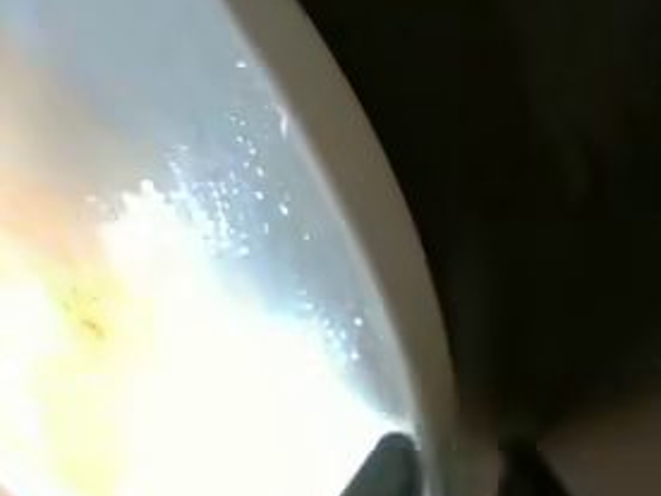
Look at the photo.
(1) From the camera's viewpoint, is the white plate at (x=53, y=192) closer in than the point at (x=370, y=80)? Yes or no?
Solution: no
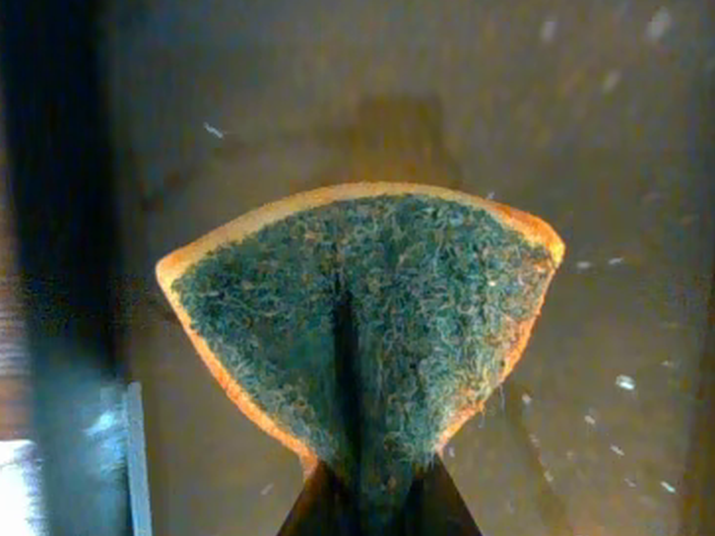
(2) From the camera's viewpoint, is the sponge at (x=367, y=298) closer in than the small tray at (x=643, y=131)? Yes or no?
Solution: yes
